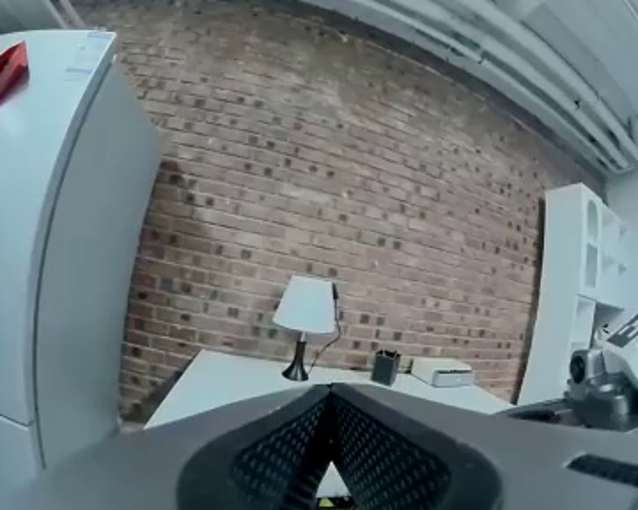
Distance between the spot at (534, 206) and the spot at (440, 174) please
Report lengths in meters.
0.83
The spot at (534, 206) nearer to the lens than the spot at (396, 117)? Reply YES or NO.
NO
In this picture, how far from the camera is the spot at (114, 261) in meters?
0.71
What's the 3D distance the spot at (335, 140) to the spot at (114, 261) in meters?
0.98
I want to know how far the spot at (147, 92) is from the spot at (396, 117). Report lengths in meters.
1.16
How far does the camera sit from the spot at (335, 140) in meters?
1.15
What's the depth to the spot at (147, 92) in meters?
0.95
